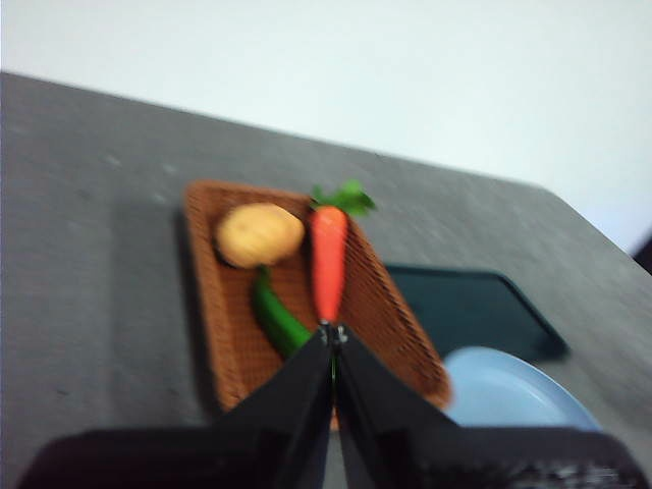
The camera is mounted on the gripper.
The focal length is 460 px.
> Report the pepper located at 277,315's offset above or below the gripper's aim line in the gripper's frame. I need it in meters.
down 0.128 meters
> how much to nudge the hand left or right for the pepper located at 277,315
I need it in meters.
left 0.049 meters
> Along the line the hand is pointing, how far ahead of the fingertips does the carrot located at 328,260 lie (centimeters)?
32.9 centimeters
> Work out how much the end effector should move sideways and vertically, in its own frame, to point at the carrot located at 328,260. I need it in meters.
left 0.005 meters, down 0.111 meters
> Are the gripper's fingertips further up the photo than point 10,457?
yes
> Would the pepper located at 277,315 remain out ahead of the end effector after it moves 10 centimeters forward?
yes
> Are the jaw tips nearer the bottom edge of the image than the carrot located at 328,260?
yes
